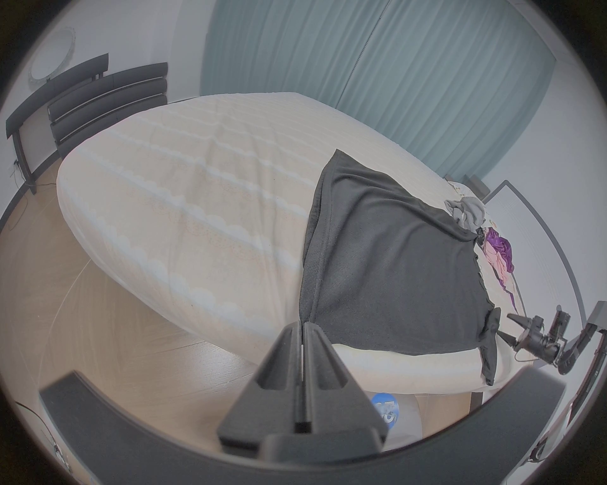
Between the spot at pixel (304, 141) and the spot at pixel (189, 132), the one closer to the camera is the spot at pixel (189, 132).
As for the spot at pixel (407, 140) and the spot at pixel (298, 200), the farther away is the spot at pixel (407, 140).
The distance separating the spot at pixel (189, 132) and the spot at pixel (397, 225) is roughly 45 cm.
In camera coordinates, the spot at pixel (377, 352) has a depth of 14 cm.
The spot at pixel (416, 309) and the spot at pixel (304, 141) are 42 cm apart.
